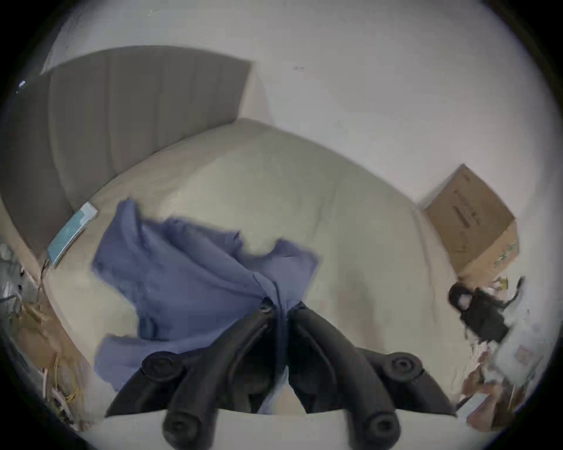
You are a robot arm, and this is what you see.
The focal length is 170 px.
Would you say point (152, 257) is behind point (393, 245), depth-wise, from the camera's view? True or false?
false
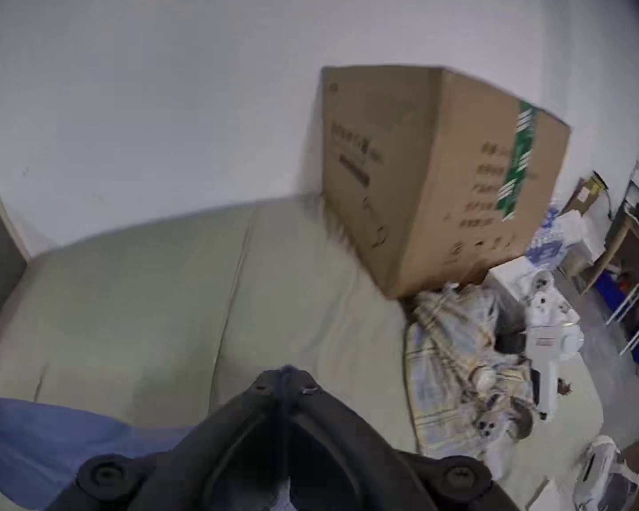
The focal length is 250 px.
Would you say point (241, 94) is behind point (191, 375), depth-wise, from the camera's view? True or false?
true
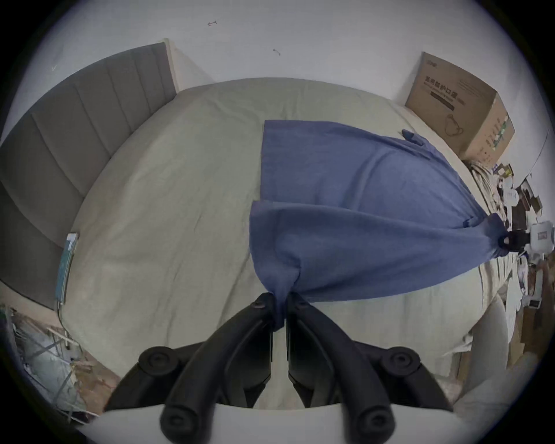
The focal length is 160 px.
Would you say point (151, 234) is behind point (276, 142), depth-wise, from the camera's view? True or false?
false
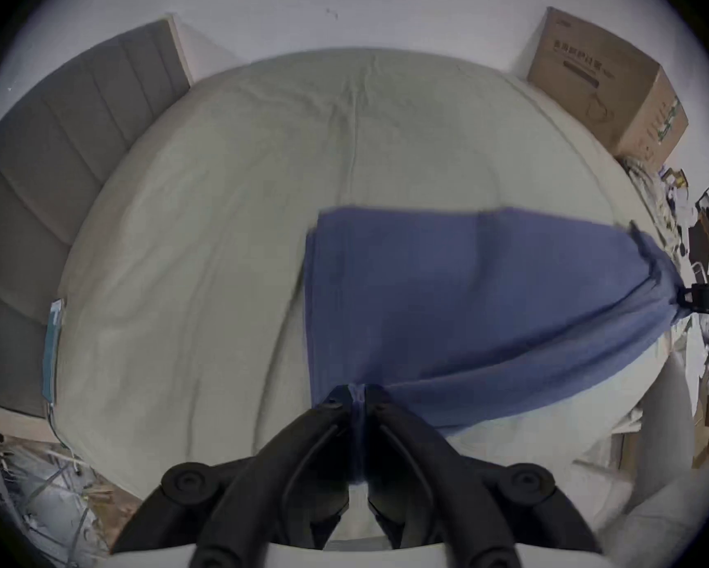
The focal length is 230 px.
Would you say point (458, 103) is behind point (429, 241), depth-wise, from the camera's view? True or false?
true
